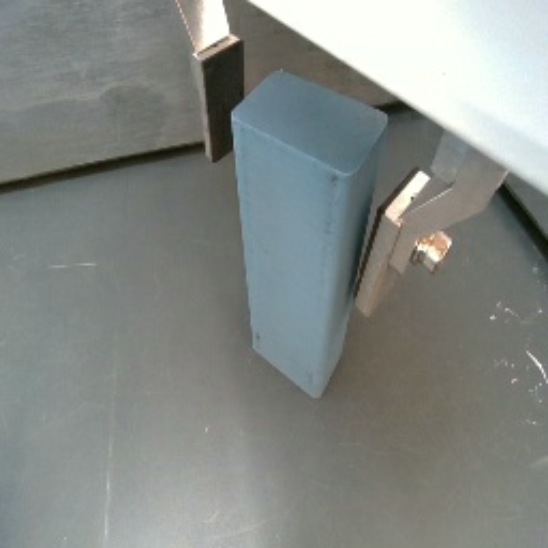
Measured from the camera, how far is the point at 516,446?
148 millimetres

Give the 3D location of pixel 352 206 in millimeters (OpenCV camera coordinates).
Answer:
(23, -14, 91)

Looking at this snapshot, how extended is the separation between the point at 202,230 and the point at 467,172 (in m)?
0.162

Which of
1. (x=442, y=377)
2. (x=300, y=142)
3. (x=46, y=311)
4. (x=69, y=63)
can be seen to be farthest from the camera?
(x=69, y=63)

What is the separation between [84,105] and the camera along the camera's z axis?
0.238 meters

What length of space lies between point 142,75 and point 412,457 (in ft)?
0.810

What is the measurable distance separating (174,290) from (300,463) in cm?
10.1

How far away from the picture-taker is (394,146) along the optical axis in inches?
10.08

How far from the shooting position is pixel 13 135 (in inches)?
9.23

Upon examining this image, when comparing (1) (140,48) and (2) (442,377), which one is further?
(1) (140,48)

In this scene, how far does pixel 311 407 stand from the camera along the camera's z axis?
0.524 feet

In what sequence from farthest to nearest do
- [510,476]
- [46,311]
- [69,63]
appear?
[69,63] → [46,311] → [510,476]

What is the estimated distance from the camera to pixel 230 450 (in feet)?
0.496

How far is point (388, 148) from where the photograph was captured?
0.255 m

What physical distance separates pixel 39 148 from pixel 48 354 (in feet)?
0.411

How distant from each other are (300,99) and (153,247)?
143 millimetres

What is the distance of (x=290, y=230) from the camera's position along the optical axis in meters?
0.105

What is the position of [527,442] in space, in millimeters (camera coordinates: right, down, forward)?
(116, 56, 149)

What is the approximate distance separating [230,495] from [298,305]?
0.231 ft

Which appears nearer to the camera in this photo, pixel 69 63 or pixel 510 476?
pixel 510 476

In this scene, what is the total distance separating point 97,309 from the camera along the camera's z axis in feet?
0.628

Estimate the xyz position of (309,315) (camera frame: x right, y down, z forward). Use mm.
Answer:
(15, 11, 124)
